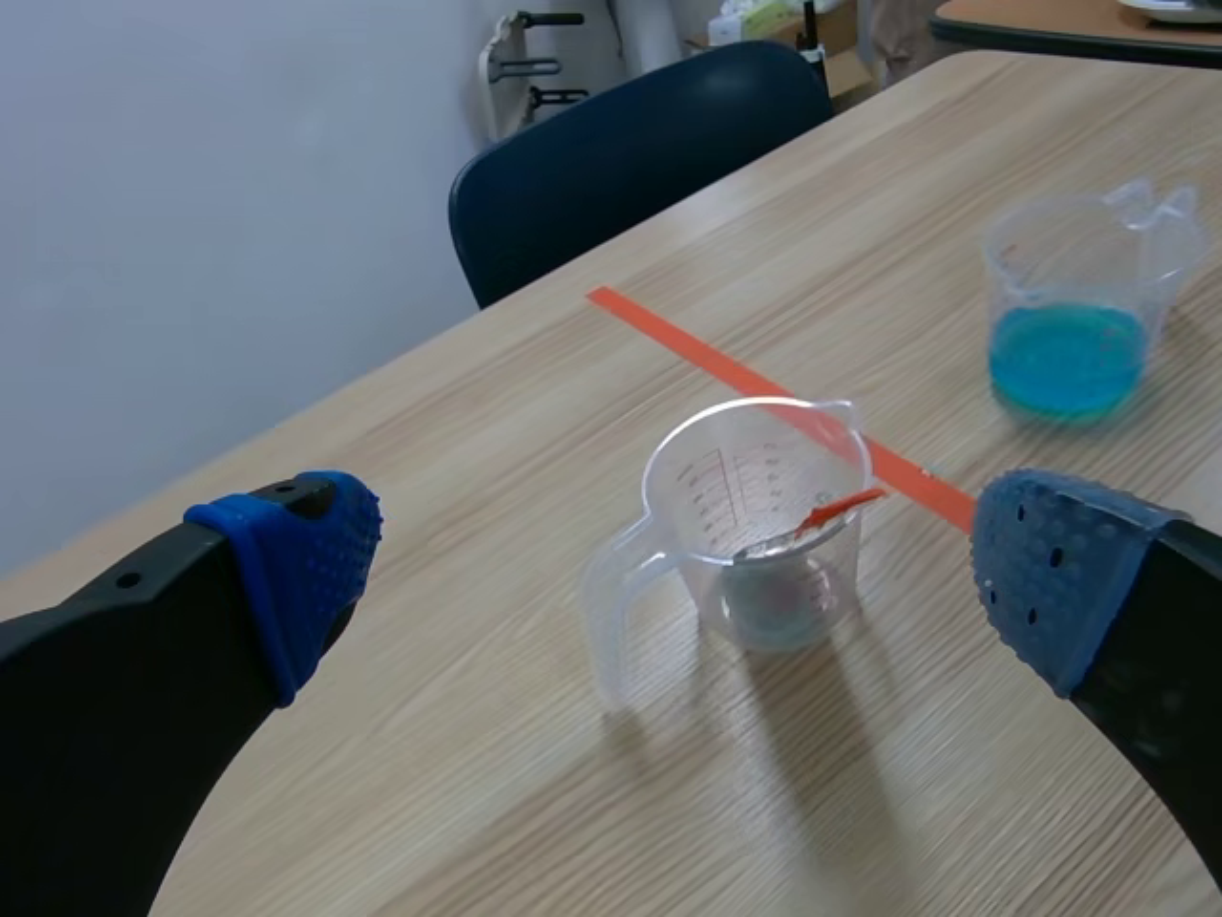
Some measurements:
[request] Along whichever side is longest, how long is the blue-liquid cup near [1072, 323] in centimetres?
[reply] Best guess, 11.5 centimeters.
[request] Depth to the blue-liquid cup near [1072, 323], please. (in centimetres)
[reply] The blue-liquid cup near [1072, 323] sits about 36.1 centimeters away.
